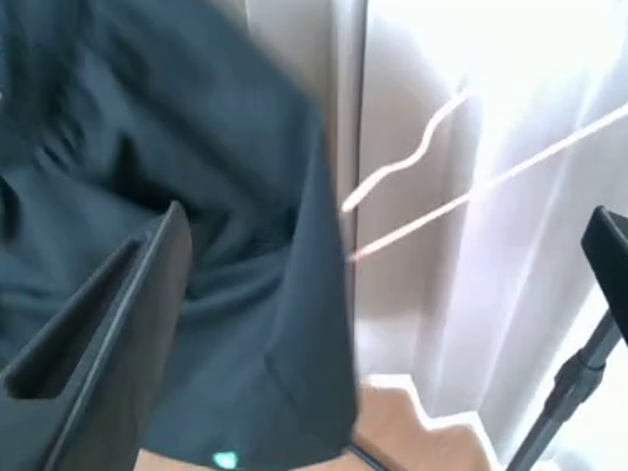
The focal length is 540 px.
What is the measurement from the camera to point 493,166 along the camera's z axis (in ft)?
2.382

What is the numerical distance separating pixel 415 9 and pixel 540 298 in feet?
1.590

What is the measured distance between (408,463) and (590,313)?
0.665m

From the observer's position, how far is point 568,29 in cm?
55.3

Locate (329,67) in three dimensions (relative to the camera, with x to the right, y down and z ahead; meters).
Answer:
(0.026, -0.260, 0.842)

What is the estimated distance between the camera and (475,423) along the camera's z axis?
1241mm

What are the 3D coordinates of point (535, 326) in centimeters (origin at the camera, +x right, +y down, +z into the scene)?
(37.5, 15.4, 88.0)

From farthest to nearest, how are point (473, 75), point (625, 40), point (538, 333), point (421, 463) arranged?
1. point (421, 463)
2. point (538, 333)
3. point (473, 75)
4. point (625, 40)

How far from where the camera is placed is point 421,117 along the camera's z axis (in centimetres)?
79.6

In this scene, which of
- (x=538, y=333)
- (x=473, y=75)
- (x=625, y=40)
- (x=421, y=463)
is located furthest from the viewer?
(x=421, y=463)

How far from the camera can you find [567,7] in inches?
21.13

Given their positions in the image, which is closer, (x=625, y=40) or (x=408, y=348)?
(x=625, y=40)

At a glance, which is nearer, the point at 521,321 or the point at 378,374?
the point at 521,321

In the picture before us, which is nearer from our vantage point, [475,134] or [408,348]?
[475,134]

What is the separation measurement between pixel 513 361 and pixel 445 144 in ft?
1.477

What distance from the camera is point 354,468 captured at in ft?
3.990

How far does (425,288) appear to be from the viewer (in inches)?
42.22

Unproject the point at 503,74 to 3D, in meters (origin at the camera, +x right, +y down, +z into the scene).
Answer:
(0.226, -0.191, 0.630)

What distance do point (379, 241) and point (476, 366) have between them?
35.0 centimetres

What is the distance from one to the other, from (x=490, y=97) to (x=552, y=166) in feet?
0.433

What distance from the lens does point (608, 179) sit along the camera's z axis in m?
0.624

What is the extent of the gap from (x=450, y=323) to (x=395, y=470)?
1.473 ft

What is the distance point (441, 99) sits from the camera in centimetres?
75.3
